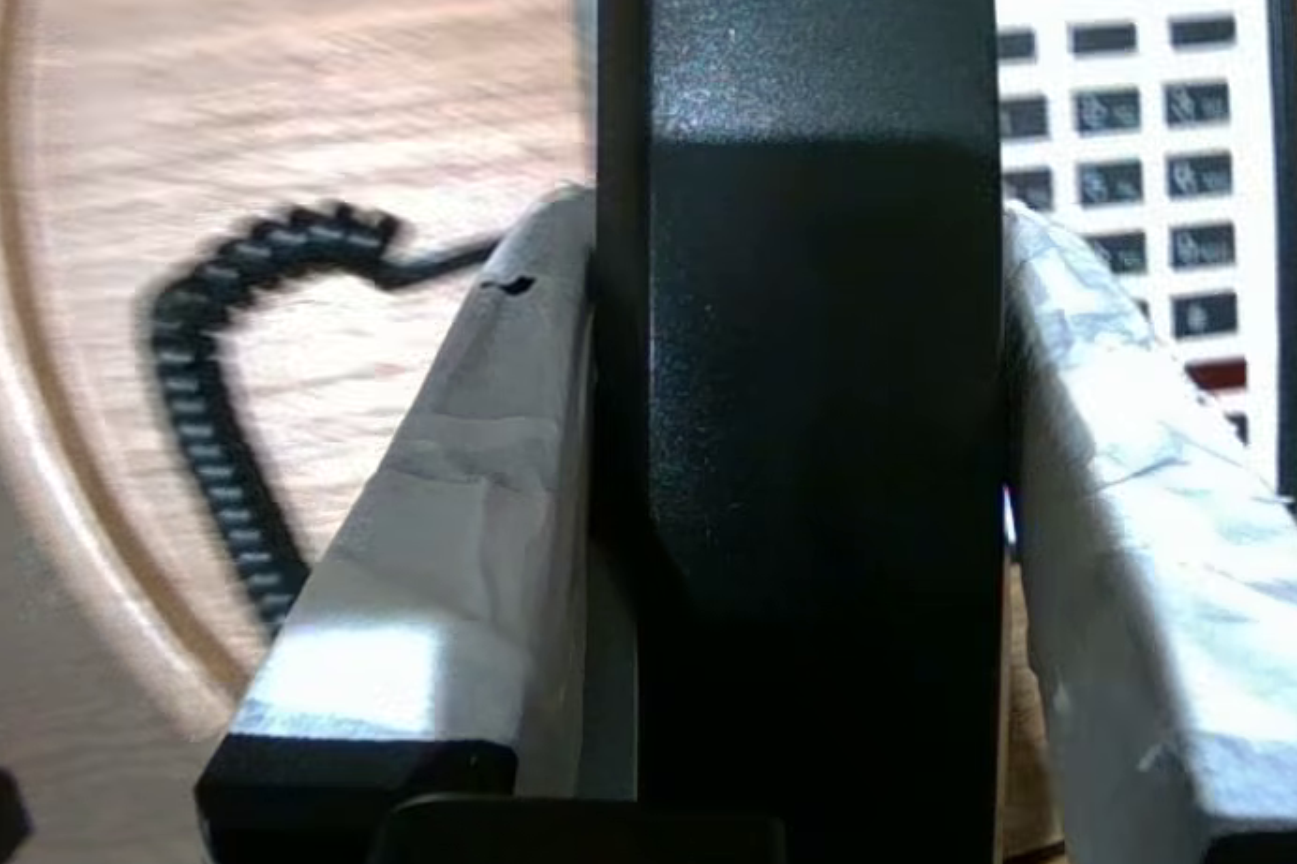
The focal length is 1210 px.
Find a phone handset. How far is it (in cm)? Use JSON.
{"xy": [799, 70], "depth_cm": 9.7}
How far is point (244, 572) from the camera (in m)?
0.26
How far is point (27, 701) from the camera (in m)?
0.82
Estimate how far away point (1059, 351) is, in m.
0.09
